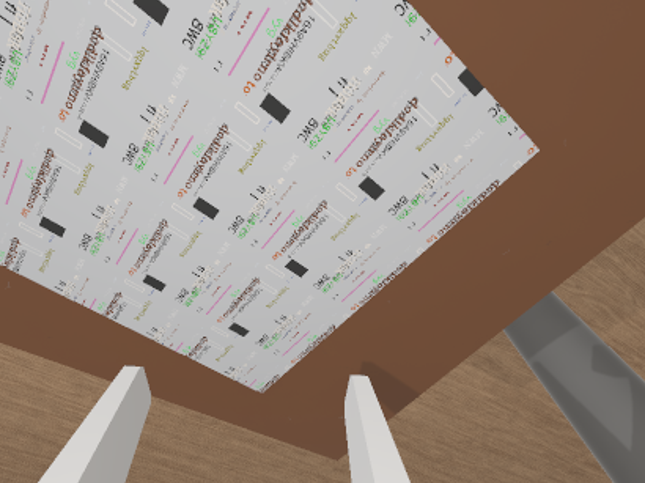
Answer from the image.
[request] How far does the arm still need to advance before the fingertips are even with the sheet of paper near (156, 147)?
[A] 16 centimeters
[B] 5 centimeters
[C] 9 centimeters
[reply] [C]
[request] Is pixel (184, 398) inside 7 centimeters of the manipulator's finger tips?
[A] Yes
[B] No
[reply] [B]
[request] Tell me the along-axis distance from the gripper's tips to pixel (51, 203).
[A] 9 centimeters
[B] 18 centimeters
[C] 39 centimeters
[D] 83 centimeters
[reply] [A]
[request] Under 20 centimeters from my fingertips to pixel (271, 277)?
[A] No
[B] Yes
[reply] [B]
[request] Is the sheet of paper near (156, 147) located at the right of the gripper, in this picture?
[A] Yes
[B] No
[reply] [B]
